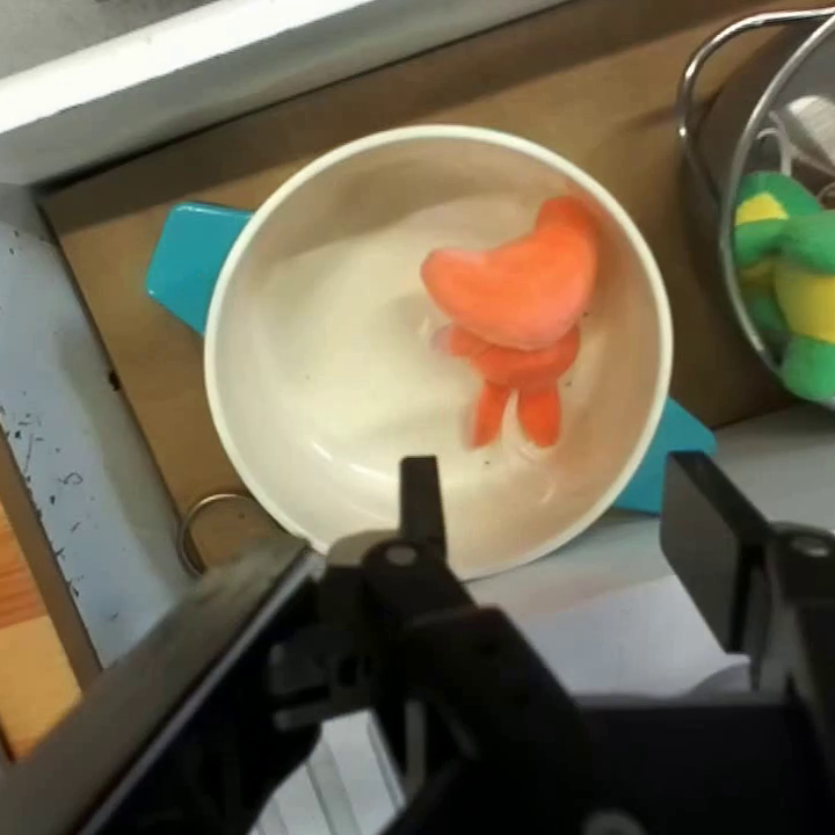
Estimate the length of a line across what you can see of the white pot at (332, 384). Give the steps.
Real size ≈ 11.9 cm
Edge pixels: (211, 301), (667, 393)
Size in the image = √((667 - 211)² + (393 - 301)²) = 465 px
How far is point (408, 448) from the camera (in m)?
0.28
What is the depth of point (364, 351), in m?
0.28
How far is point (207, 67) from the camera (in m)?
0.20
